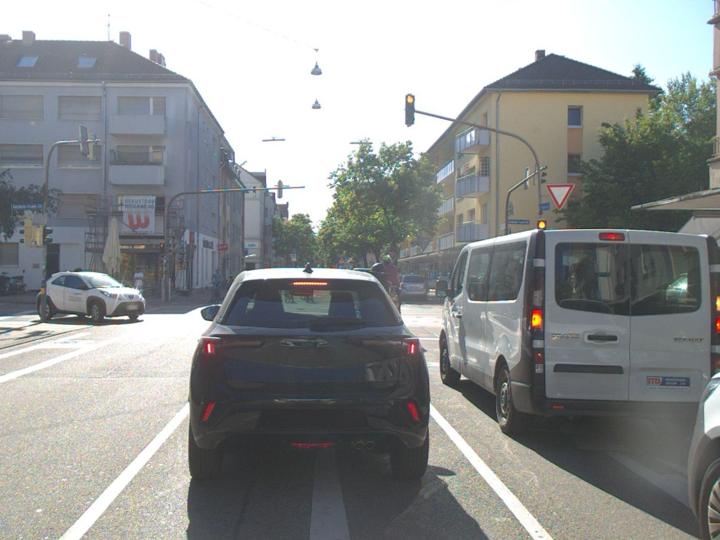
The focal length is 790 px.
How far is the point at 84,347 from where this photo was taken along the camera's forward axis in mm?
15944

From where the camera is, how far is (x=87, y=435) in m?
7.31

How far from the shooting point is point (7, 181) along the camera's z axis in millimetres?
46609

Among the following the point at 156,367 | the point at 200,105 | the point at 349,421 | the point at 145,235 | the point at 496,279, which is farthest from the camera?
the point at 200,105

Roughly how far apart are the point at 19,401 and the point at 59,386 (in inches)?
47.2

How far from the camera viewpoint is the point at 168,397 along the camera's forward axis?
965 cm

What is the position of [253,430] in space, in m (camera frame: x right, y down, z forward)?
(-0.72, 1.03, 5.33)

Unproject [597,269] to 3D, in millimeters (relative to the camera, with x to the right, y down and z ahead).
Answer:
(2749, -2, 9315)

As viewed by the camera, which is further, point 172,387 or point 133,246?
point 133,246

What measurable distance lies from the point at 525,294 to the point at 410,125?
1628cm

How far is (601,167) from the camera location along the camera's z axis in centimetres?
4415

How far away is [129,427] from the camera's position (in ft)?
25.3

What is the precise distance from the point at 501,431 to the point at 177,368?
635 centimetres

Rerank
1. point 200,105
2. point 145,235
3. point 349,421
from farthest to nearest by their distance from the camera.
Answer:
point 200,105 > point 145,235 > point 349,421

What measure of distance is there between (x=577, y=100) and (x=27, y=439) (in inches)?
1822

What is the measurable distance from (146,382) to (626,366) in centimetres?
659

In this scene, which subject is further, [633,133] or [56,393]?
[633,133]

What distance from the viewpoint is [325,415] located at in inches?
213

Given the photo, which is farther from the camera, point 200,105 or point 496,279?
point 200,105

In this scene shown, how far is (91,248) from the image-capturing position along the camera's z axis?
44545mm

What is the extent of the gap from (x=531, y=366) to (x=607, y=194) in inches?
1473

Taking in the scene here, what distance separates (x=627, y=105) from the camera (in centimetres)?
4888

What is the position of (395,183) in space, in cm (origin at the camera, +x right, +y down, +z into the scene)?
(250, -582, 5595)
